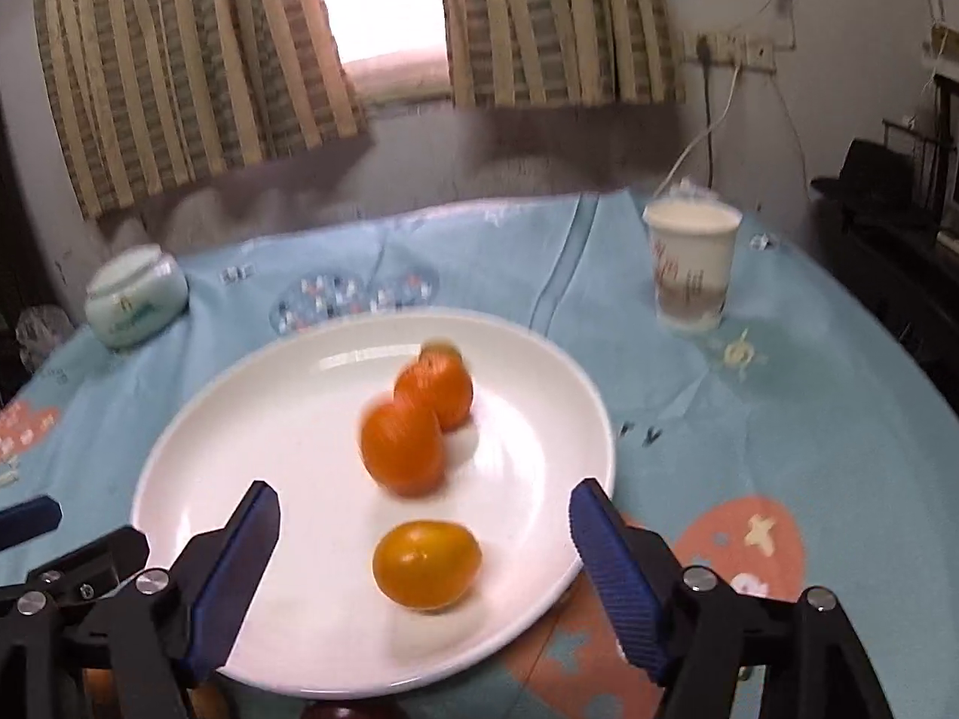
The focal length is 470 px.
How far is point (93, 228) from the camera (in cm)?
112.1
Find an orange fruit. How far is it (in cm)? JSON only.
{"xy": [427, 562], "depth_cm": 16.4}
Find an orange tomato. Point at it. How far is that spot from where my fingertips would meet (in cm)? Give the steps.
Where the fingertips would meet: pixel (431, 493), depth ≈ 12.9 cm
Orange tomato: pixel (435, 378), depth ≈ 25.3 cm
Ahead = object depth - fingertip depth = 25.3 - 12.9 = 12.4 cm
Right of the fingertips ≈ 0.3 cm
Down from the fingertips ≈ -2.9 cm
Total distance = √(ahead² + right² + down²) = √(12.4² + 0.3² + (-2.9)²) = 12.7 cm
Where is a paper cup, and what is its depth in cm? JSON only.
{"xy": [690, 232], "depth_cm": 25.5}
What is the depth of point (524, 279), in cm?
40.0
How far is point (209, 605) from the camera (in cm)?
6.9
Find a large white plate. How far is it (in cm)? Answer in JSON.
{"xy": [276, 419], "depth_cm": 29.7}
